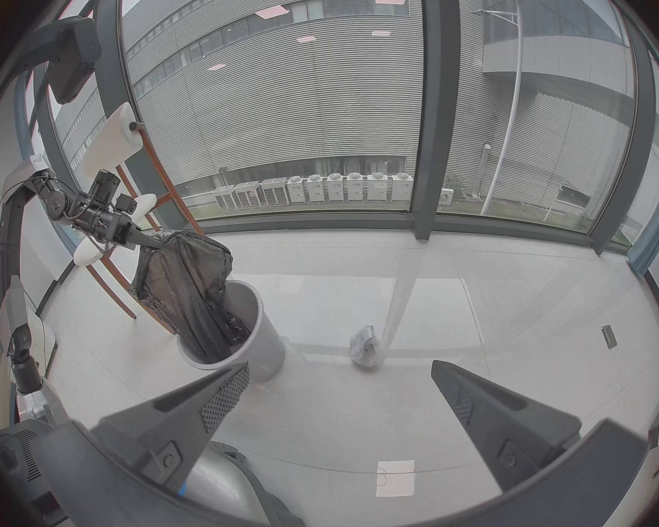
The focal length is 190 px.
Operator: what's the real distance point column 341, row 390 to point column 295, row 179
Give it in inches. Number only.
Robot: 34.7
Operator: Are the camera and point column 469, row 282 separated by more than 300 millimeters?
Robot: yes
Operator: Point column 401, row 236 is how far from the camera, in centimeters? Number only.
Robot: 80.7
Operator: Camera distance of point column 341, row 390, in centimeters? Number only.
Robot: 44.7
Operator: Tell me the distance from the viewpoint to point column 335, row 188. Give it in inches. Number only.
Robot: 34.9
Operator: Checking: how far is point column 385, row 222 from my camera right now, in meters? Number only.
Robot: 0.856
